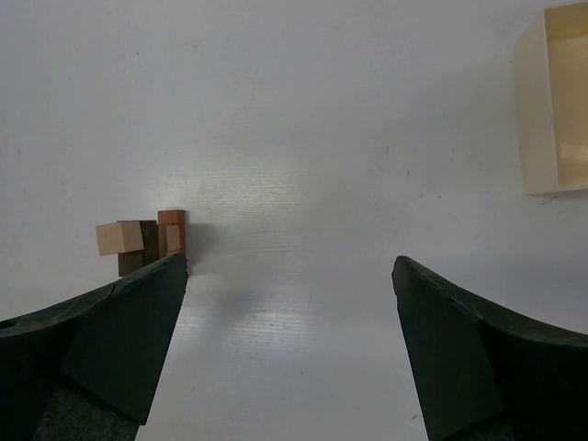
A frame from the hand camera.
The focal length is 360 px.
Q1. How far left/right must the TCP travel to sit in line with the pale wooden box at <546, 96>?
A1. Measured left/right from the fingertips, the pale wooden box at <546, 96> sits 0.231 m right.

Q2. Give the lateral move that would center the gripper on the tan cube at <117, 238>.
A2. The lateral shift required before the jaws line up with the tan cube at <117, 238> is 0.174 m left.

Q3. Is the tan cube at <117, 238> still farther away than 0.2 m along the line the tool tip is pointing? (Y/N)
A3. N.

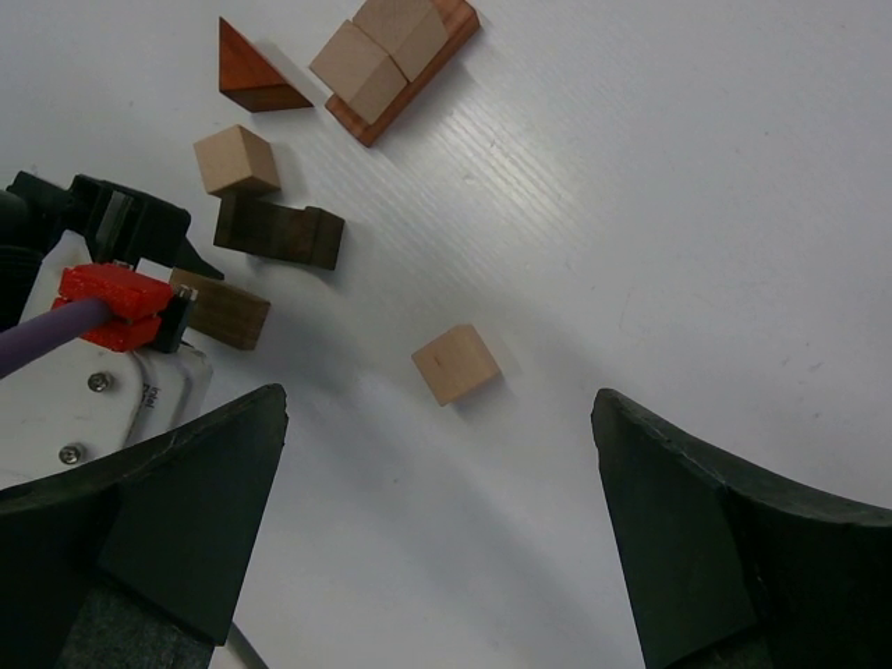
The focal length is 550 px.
Q4. How far left/right must the TCP travel to sit in line with the tan cube at <237, 163>?
A4. Measured left/right from the fingertips, the tan cube at <237, 163> sits 0.112 m left.

Q5. Is the tan cube at <237, 163> still farther away than 0.34 m along the line the tool tip is pointing? (Y/N)
A5. N.

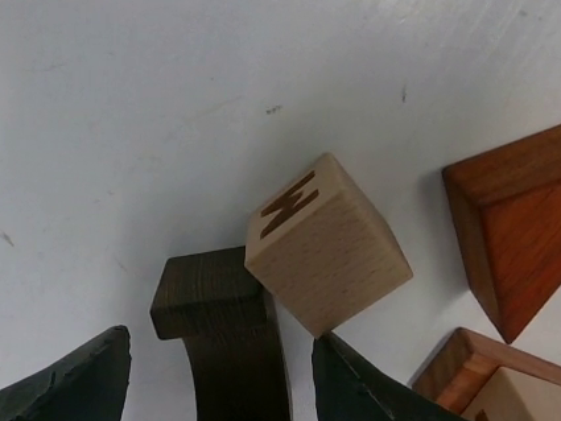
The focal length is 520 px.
Q6. How far left/right must the TCP travel to sit in line with the tan wooden cube at <322, 250>?
A6. Measured left/right from the fingertips, the tan wooden cube at <322, 250> sits 0.025 m right.

